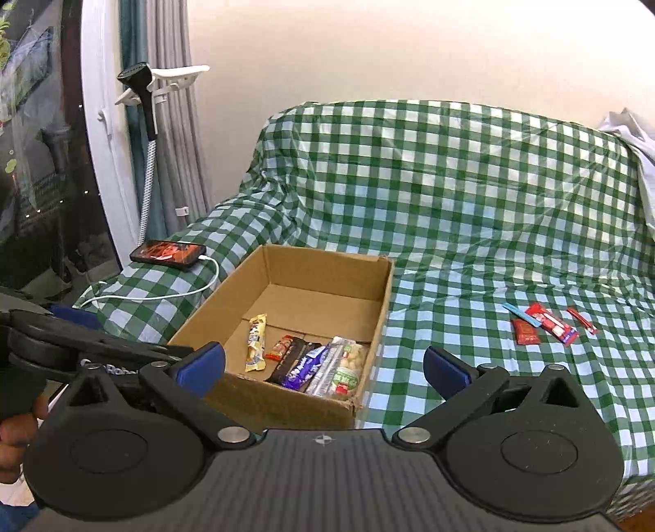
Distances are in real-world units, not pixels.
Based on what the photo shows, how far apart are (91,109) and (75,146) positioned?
0.199 metres

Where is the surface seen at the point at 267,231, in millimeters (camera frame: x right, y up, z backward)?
(-147, 110, -778)

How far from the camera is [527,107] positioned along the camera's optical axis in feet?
2.264

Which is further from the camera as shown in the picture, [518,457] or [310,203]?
[310,203]

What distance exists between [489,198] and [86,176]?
146.5cm

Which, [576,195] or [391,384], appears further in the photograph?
[576,195]

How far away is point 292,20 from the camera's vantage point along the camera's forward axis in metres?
0.777

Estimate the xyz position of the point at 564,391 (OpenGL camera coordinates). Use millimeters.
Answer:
(72, -35, -66)

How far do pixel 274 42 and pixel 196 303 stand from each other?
0.917 m

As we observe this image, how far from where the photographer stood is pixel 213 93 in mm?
1005

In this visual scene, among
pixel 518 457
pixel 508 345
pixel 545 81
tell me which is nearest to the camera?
pixel 518 457

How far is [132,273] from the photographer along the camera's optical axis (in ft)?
1.640

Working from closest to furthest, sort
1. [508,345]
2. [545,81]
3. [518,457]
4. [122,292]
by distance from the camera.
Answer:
1. [518,457]
2. [122,292]
3. [508,345]
4. [545,81]

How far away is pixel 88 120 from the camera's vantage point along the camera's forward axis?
0.814 metres

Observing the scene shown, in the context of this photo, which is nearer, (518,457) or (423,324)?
(518,457)

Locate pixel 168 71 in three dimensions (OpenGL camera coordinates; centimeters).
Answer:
(-46.0, 59.5, -66.8)

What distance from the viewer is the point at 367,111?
776 mm

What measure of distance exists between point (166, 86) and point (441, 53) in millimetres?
855

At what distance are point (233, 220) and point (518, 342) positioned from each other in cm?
70.1

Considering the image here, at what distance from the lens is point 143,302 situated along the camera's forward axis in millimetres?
448

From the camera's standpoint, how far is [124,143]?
3.061 ft

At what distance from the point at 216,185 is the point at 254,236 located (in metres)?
0.638

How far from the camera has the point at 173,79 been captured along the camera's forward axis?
689 mm
